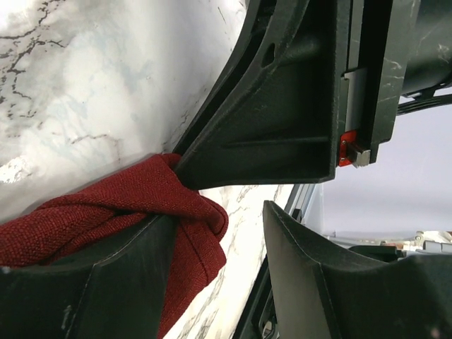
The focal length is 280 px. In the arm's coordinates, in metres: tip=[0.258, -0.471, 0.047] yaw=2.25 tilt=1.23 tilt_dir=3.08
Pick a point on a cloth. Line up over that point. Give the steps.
Cloth: at (71, 222)
Where the gripper would land: (204, 206)
Gap right in the picture ≈ -0.070 m
Gap up in the picture ≈ 0.007 m, after correcting for the viewing angle (in raw pixels, the point is below the landing spot)
Picture right, in the arm's axes = (cos(yaw), sin(yaw)) = (cos(2.25), sin(2.25)) = (-0.628, 0.778)
Picture up, in the arm's axes = (-sin(yaw), cos(yaw)) = (-0.778, -0.628)
Move = gap right × picture right + gap up × picture up = -0.070 × (-0.628, 0.778) + 0.007 × (-0.778, -0.628) = (0.039, -0.059) m
Target = tip + move = (0.258, -0.471) + (0.039, -0.059) = (0.297, -0.530) m
Distance to move = √(0.039² + (-0.059)²) = 0.071 m
Already lined up (within 0.02 m)? 0.071 ≥ 0.02, so no
